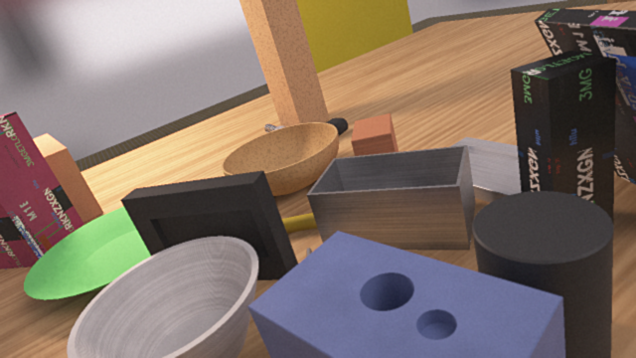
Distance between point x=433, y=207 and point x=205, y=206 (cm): 17.9
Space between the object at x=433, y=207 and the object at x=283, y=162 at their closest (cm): 5.0
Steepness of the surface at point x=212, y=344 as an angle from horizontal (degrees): 64
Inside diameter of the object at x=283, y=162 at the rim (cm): 14.3
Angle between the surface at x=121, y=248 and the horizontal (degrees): 0
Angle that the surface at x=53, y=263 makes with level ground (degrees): 32
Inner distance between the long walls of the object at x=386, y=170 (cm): 6.4
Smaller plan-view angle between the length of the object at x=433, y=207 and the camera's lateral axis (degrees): 22
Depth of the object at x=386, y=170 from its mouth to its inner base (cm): 5.4
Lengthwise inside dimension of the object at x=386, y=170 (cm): 11.9
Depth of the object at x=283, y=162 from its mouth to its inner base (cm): 4.6
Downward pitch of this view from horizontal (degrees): 24
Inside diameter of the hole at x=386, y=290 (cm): 2.6
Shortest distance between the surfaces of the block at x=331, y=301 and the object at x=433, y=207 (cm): 7.8
